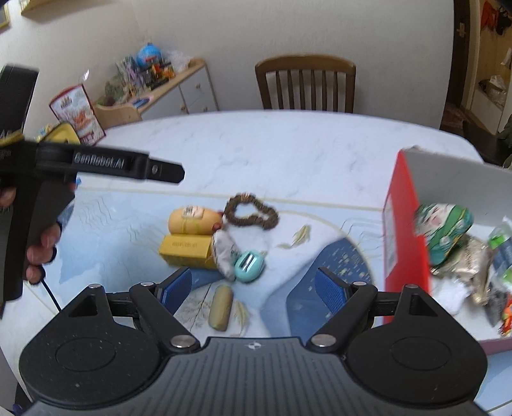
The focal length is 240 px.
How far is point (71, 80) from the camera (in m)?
0.66
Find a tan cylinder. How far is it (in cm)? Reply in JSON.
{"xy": [221, 307], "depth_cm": 24.2}
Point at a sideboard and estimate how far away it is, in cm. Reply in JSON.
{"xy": [166, 86], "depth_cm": 87.0}
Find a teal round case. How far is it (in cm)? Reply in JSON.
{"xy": [250, 262], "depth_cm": 27.6}
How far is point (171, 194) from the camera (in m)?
0.41
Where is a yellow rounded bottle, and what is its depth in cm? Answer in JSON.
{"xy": [191, 220], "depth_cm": 30.1}
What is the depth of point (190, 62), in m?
1.04
